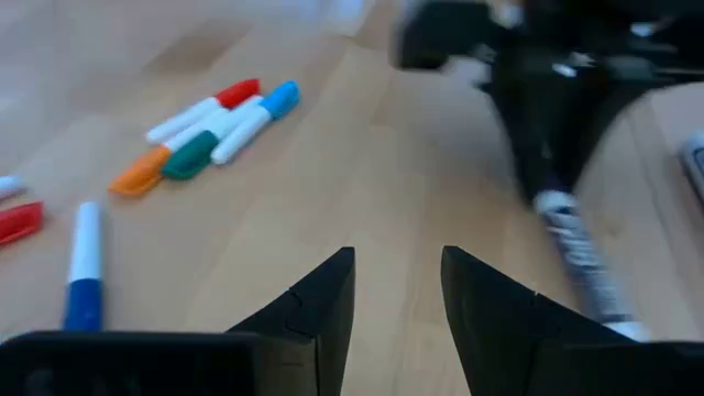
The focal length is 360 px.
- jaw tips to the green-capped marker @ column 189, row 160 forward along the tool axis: 0.106 m.
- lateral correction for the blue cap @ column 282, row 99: Left.
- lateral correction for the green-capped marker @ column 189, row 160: Left.
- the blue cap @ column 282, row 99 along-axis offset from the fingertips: 0.161 m.
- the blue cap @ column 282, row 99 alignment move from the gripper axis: 0.062 m left and 0.037 m up.
